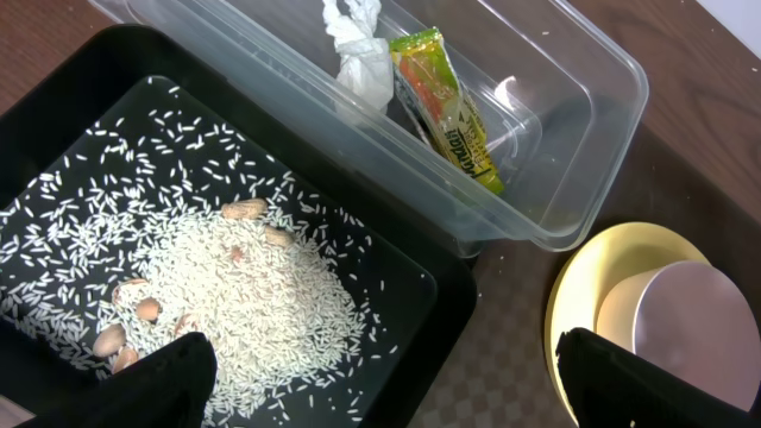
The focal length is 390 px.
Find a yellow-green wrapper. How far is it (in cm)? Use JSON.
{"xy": [446, 107], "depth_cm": 27.8}
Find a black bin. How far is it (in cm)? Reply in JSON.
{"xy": [71, 107], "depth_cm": 22.0}
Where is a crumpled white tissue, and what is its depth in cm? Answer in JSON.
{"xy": [356, 54], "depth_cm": 25.4}
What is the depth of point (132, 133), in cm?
24.0
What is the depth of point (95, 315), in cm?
21.9
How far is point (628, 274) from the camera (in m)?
0.31
